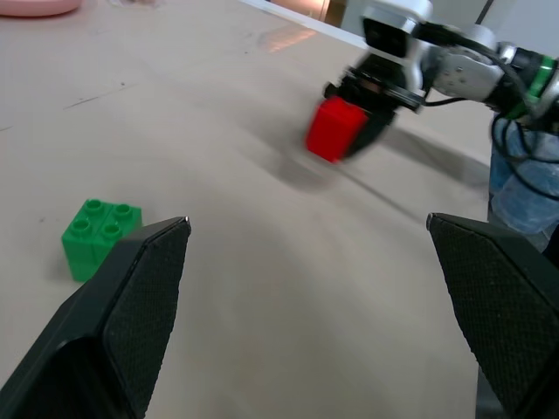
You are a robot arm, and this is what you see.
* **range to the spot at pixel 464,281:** 83mm
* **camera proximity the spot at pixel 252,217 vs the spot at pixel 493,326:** the spot at pixel 493,326
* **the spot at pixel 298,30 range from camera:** 695mm
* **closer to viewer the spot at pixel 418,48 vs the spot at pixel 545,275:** the spot at pixel 545,275
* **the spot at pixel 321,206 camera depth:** 295mm
